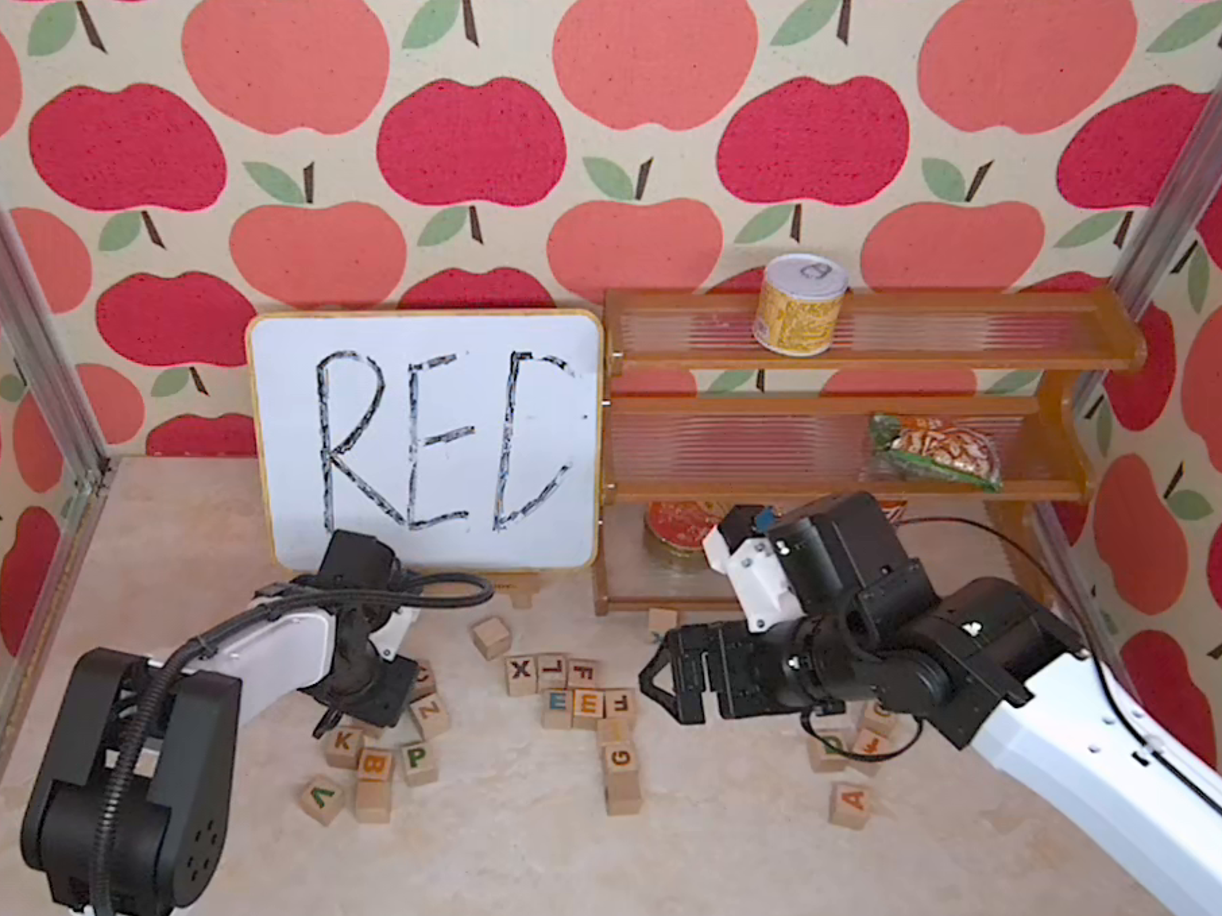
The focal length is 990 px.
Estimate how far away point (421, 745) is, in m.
0.960
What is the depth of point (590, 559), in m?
1.054
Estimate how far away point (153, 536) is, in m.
1.159
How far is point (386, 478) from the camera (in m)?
1.016
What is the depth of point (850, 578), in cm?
56.7
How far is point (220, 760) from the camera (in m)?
0.538
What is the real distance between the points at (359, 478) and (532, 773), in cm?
34.4
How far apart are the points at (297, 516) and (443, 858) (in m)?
0.376
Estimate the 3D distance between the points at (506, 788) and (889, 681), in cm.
49.7
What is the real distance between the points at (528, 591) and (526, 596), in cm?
1.5
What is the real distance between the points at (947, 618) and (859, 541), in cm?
6.6
